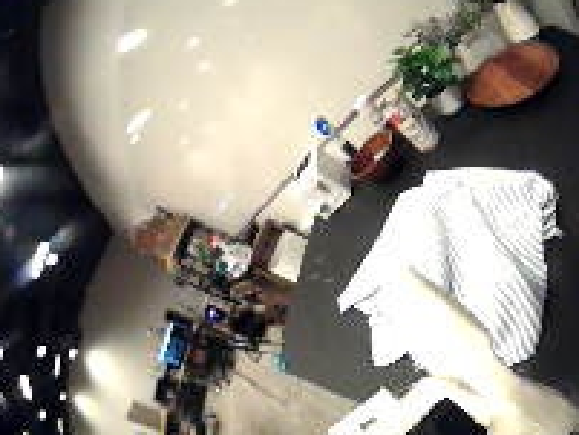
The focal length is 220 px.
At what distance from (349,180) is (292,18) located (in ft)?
2.16

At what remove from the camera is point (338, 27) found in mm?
577

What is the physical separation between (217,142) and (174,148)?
0.45 metres

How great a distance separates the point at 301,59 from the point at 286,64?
0.07 meters

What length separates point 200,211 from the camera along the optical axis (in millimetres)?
2161

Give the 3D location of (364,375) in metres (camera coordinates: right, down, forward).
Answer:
(0.130, 0.323, 0.364)

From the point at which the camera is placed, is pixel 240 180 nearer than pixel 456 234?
No

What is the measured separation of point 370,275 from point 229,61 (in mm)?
1012

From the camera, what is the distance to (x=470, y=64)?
0.40 m

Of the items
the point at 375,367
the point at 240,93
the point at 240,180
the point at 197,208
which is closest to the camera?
the point at 375,367

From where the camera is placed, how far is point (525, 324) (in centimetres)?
13.9

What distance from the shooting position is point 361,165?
27.44 inches

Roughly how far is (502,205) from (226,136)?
1.30 metres

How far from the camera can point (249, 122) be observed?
109.1cm

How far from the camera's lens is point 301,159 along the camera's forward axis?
3.827ft

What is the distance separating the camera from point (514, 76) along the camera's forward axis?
261 millimetres

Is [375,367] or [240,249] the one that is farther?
[240,249]

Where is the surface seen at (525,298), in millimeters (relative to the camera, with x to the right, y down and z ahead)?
(263, 102, 146)

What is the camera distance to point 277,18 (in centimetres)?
62.4

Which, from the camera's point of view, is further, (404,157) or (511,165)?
(404,157)

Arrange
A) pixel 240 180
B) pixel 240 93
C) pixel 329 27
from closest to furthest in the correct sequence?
1. pixel 329 27
2. pixel 240 93
3. pixel 240 180

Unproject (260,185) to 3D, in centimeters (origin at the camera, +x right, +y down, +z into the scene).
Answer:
(-19.7, -21.0, 149.0)

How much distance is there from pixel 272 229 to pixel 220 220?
0.71 metres
